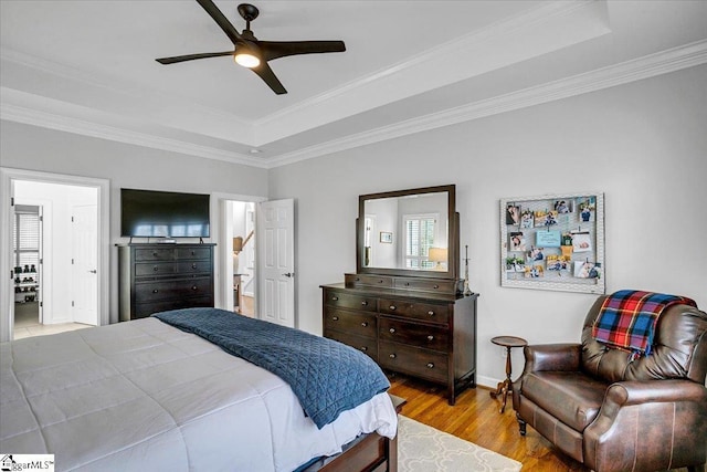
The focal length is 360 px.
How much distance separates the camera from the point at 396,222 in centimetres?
390

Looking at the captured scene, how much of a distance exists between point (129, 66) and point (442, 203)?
3.10 metres

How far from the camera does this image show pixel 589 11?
233 cm

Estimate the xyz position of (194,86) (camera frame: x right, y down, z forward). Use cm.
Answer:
(-158, -148, 359)

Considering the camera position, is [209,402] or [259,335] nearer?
[209,402]

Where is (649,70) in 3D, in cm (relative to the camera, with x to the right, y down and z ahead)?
(216, -121, 263)

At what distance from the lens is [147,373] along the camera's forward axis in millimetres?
1666

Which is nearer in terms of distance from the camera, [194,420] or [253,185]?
[194,420]

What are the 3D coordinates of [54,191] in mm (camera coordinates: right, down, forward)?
(-4794, -709, 5789)

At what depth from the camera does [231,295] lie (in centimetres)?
561

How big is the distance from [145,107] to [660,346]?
472 cm

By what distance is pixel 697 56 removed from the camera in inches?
97.2

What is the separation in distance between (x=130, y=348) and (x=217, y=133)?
304cm

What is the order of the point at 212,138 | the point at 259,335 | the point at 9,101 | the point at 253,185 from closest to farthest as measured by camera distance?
the point at 259,335, the point at 9,101, the point at 212,138, the point at 253,185

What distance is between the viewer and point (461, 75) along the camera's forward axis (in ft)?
9.53

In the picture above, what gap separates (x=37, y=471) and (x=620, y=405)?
2.42m

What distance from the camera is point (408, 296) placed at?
10.8 feet

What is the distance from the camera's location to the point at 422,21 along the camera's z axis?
2.57 m

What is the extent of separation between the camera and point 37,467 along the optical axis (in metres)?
1.05

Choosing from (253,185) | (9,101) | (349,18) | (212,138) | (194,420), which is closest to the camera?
(194,420)

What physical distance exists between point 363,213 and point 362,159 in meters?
0.70

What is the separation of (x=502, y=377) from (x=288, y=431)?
8.18 ft

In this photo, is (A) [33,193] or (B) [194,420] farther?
(A) [33,193]
